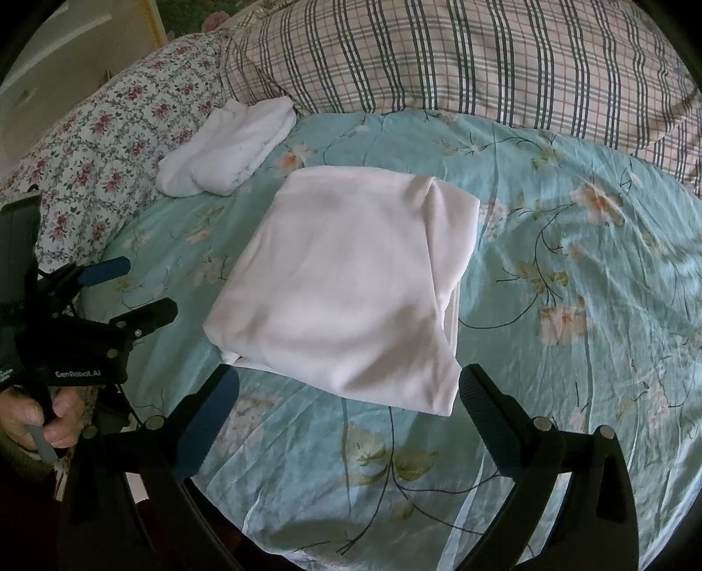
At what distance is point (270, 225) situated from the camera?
1.026 ft

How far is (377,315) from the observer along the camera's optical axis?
0.24m

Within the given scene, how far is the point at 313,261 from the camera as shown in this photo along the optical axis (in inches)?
10.68

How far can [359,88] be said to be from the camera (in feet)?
1.63

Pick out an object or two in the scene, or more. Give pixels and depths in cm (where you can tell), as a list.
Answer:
- folded white garment [351, 281]: 25.7 cm
- flowered pillow [101, 141]
- teal flowered bedspread [571, 246]: 26.2 cm
- plaid pillow [483, 57]

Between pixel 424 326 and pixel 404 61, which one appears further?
pixel 404 61

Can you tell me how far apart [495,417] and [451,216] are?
0.25 meters

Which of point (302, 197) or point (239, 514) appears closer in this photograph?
point (239, 514)

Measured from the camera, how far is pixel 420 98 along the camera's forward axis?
1.463ft

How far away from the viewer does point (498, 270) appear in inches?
11.27

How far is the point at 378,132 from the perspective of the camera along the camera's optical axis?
0.50 m

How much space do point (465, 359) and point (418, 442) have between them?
8.6 centimetres

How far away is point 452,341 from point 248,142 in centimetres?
60.4

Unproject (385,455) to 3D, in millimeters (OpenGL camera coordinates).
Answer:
(30, -135, -195)

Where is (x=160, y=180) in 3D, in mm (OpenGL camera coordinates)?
(-516, 305, -567)

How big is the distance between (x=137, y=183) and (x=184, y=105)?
261 millimetres

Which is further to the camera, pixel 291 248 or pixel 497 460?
pixel 291 248

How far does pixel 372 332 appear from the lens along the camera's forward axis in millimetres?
236
